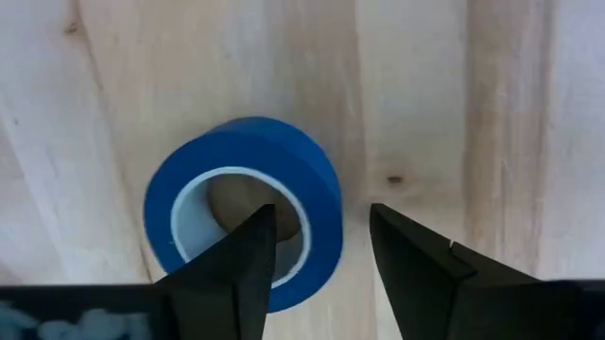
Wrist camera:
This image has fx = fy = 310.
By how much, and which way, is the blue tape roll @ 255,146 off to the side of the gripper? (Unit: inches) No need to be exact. 1 inch to the left
